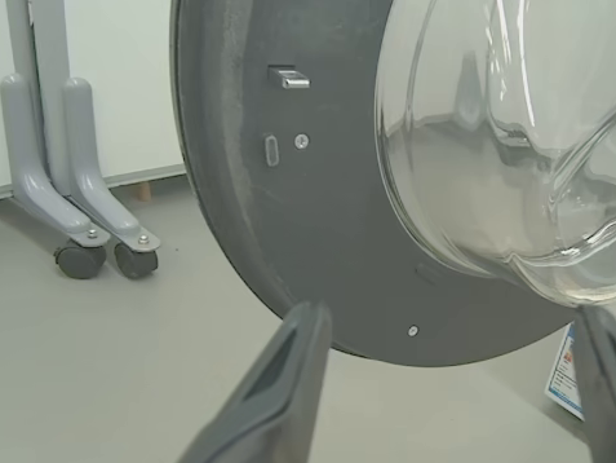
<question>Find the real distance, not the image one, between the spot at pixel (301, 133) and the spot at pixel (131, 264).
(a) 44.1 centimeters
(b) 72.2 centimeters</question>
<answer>b</answer>
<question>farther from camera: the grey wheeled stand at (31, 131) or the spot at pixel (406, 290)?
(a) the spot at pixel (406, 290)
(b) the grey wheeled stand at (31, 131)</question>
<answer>b</answer>
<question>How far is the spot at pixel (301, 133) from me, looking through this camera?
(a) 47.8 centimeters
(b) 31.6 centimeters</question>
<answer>b</answer>
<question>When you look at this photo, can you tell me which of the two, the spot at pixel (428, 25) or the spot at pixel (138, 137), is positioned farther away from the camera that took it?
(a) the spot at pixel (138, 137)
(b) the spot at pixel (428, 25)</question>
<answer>a</answer>
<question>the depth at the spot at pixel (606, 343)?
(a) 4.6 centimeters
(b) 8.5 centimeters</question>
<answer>b</answer>
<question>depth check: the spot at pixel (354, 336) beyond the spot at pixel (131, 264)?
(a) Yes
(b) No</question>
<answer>b</answer>
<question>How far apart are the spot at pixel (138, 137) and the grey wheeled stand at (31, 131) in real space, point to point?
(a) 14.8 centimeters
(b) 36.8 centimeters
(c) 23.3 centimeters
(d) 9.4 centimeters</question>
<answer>a</answer>
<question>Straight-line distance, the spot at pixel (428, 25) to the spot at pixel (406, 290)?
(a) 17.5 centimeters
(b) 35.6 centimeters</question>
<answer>a</answer>
